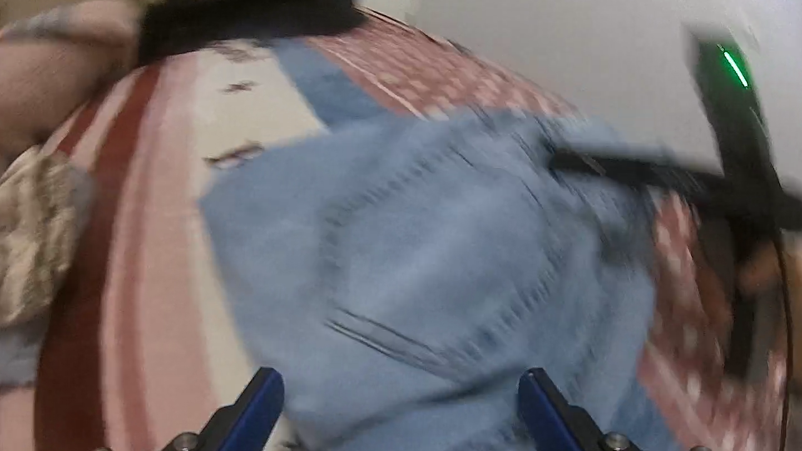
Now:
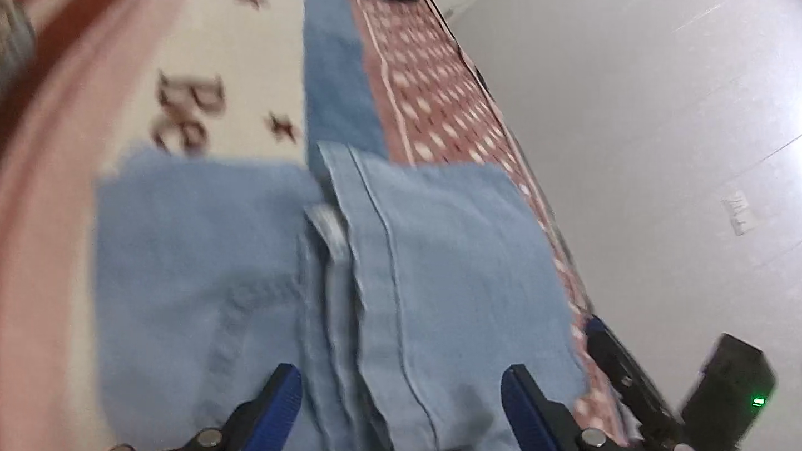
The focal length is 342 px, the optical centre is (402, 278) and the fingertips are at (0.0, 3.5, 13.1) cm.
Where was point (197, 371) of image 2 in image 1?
[313, 275]
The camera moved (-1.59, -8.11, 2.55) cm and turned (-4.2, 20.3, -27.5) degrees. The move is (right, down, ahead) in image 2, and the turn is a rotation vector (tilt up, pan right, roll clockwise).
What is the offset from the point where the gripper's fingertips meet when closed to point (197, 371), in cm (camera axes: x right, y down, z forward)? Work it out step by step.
In image 1: (313, 275)
Lens distortion: too large to triangulate
Depth ≈ 12.1 cm
Right of the camera ≈ -8.6 cm
Down from the camera ≈ 3.9 cm
Offset = (right, down, depth) − fingertips = (-8.6, 3.9, 12.1) − (0.0, 3.5, 13.1) = (-8.6, 0.4, -1.0) cm
Between the fingers? no
